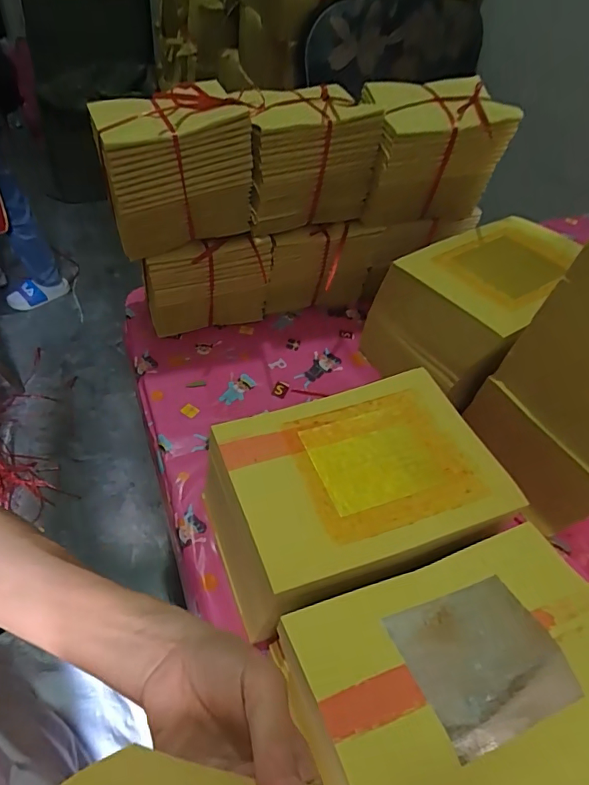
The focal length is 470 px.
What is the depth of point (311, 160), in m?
0.557
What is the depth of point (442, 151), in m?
0.572
